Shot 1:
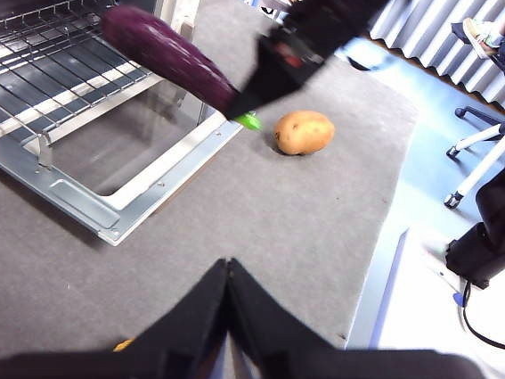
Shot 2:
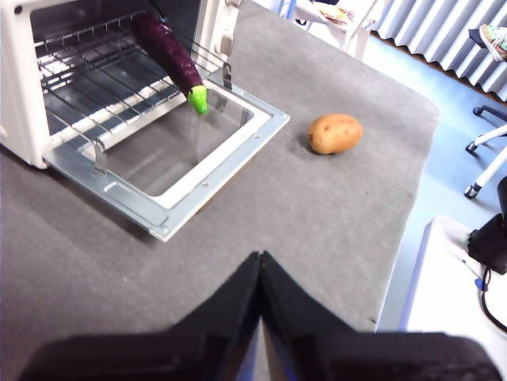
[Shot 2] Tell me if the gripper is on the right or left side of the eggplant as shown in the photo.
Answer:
right
